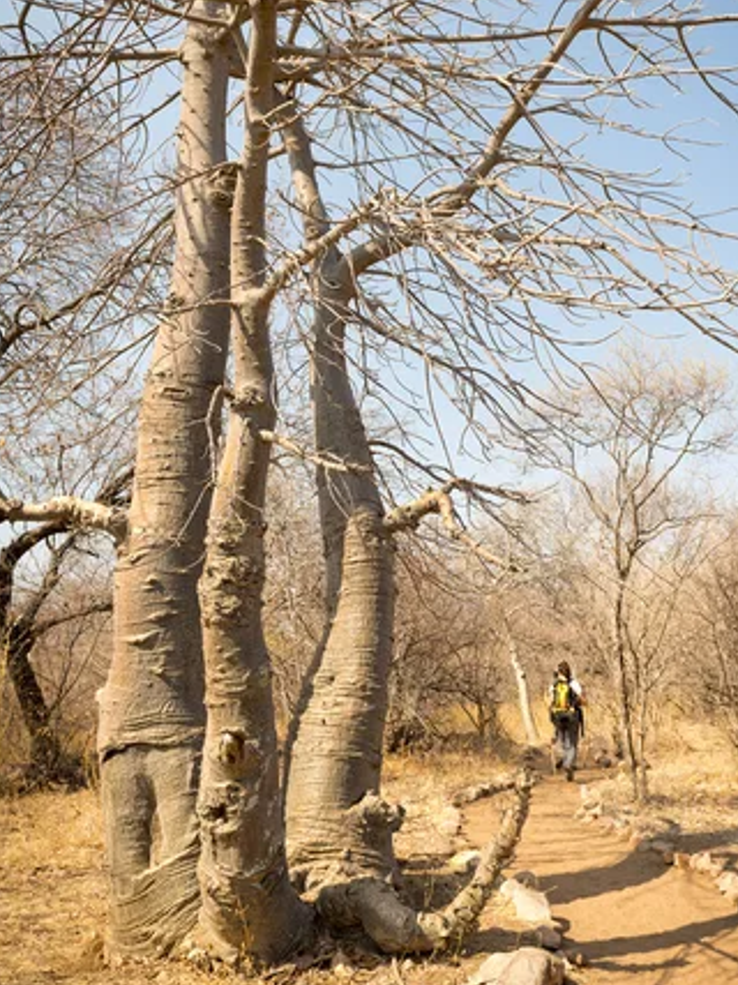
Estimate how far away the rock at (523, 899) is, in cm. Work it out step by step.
Opposite edges: (499, 890), (552, 917)
True size ≈ 27.8 cm
Apparent size = sqrt((552 - 499)^2 + (917 - 890)^2) = 59 px
Focal length ≈ 890 px
Depth = focal length * true size / apparent size = 890 * 27.8 / 59 = 419.4 cm
